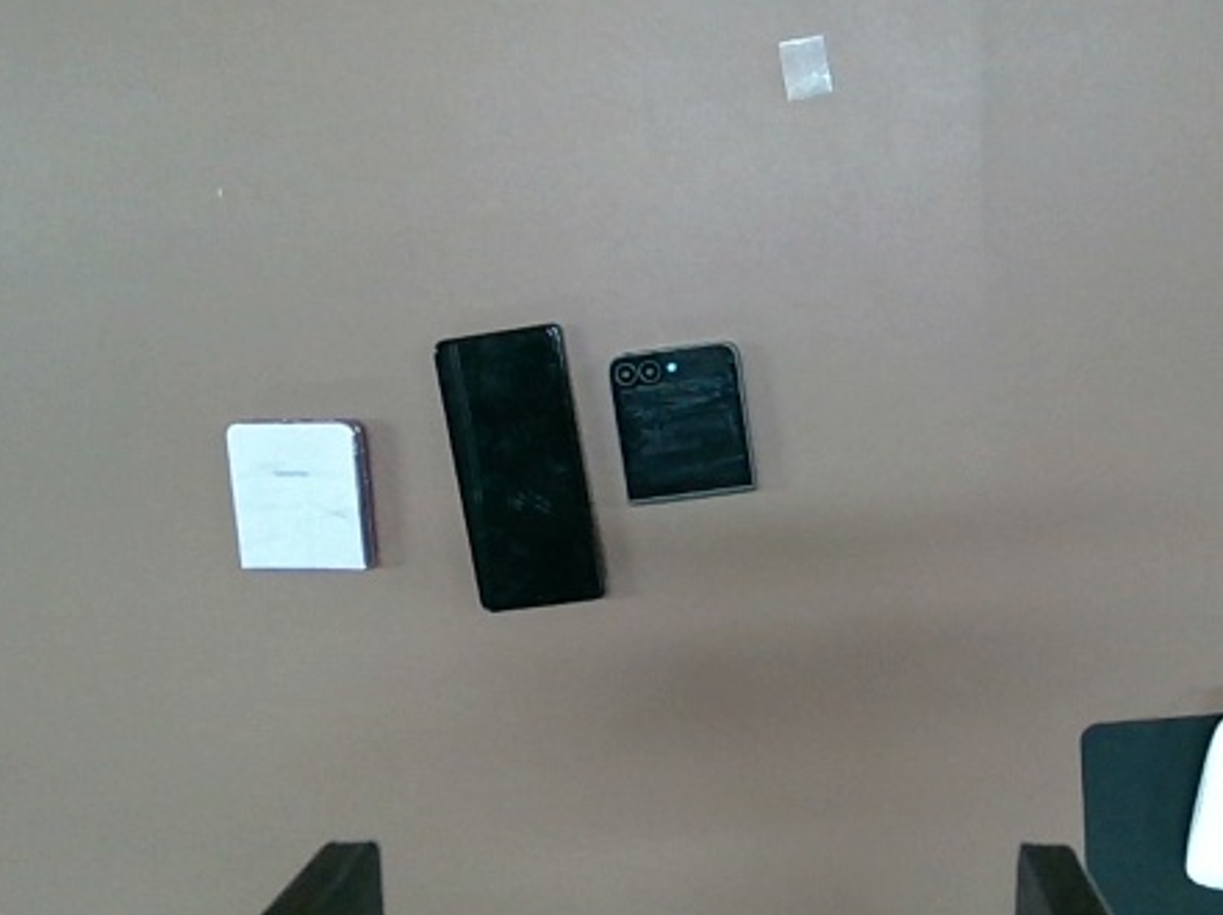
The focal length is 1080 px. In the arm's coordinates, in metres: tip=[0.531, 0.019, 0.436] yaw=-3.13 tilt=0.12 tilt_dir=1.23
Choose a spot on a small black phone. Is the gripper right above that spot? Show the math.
Small black phone: pixel (678, 397)
Spot straight below the gripper: (783, 415)
Error right in the picture ≈ -0.058 m
Error up in the picture ≈ 0.011 m
Picture right, in the arm's axes = (cos(yaw), sin(yaw)) = (cos(-3.13), sin(-3.13)) = (-1.000, -0.012)
Picture up, in the arm's axes = (-sin(yaw), cos(yaw)) = (0.012, -1.000)
Move = error right * picture right + error up * picture up = -0.058 * (-1.000, -0.012) + 0.011 * (0.012, -1.000) = (0.058, -0.010) m
New position = tip + move = (0.531, 0.019) + (0.058, -0.010) = (0.589, 0.009) m
Distance to move = sqrt(0.058^2 + (-0.010)^2) = 0.059 m
Lined up (within 0.02 m)? 0.059 >= 0.02, so no
